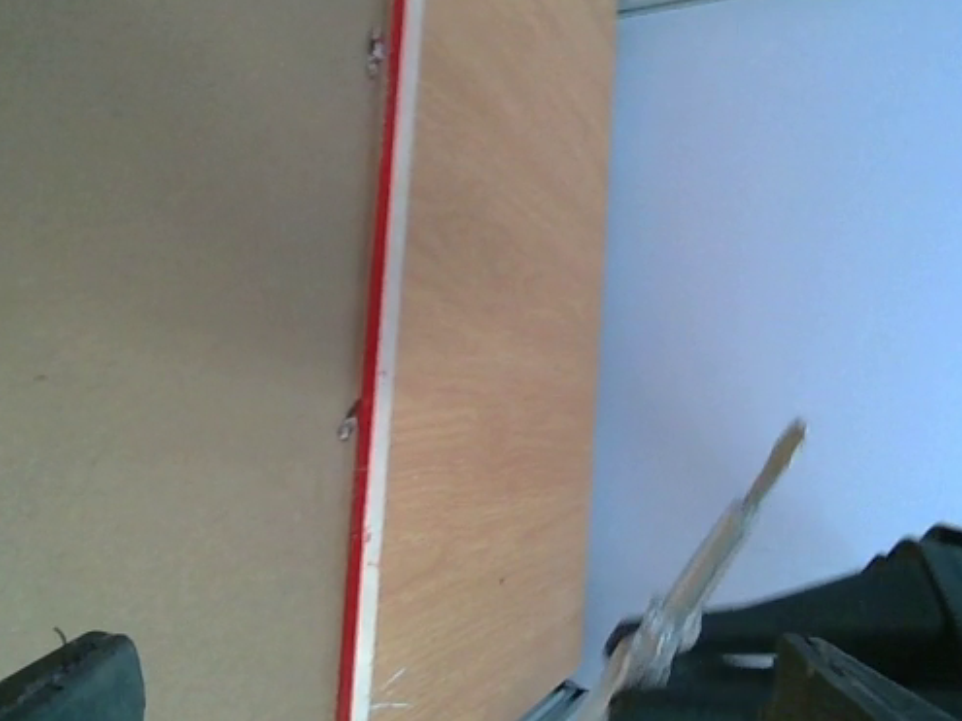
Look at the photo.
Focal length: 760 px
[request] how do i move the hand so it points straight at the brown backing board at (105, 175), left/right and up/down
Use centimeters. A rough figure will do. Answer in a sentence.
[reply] The gripper is lined up with the brown backing board at (105, 175) once it moves 10 cm left and 4 cm up.
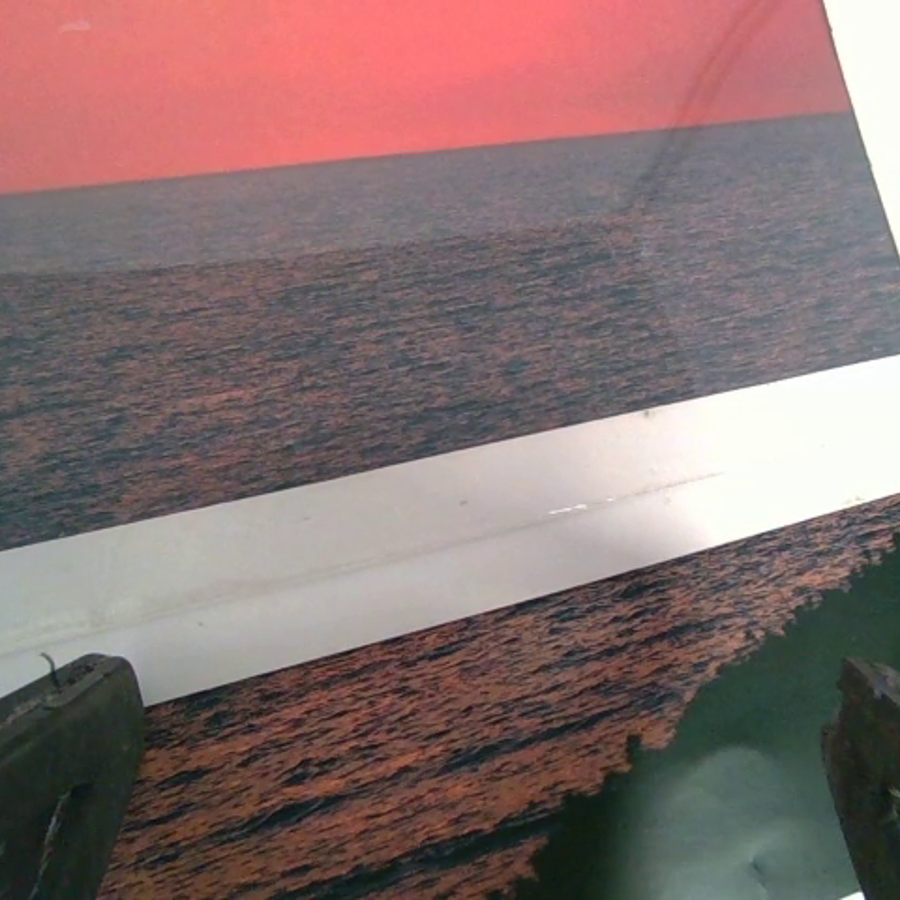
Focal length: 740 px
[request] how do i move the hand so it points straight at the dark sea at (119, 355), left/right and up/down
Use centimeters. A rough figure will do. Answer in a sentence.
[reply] The gripper is lined up with the dark sea at (119, 355) once it moves 6 cm left and 4 cm up.
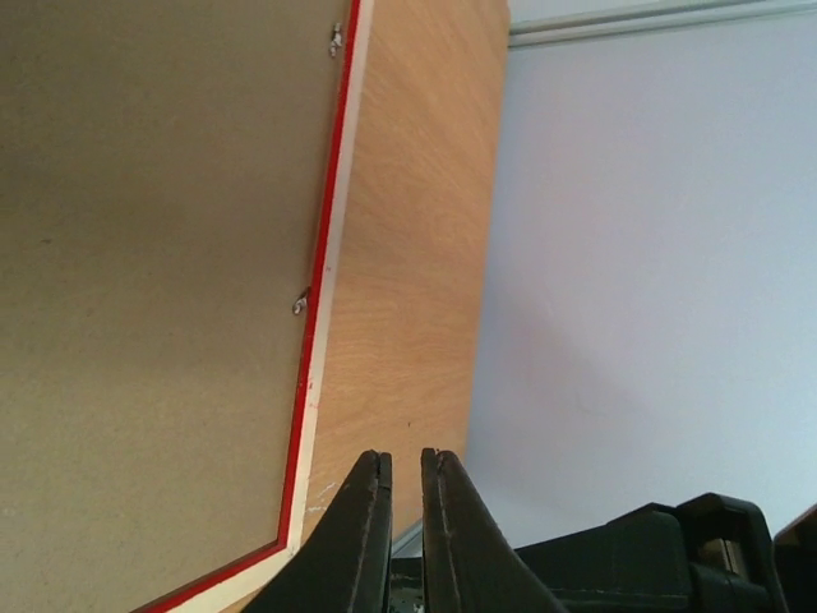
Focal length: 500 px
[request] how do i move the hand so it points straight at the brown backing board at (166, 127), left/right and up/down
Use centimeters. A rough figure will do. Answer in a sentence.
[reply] The gripper is lined up with the brown backing board at (166, 127) once it moves 10 cm left and 5 cm up.
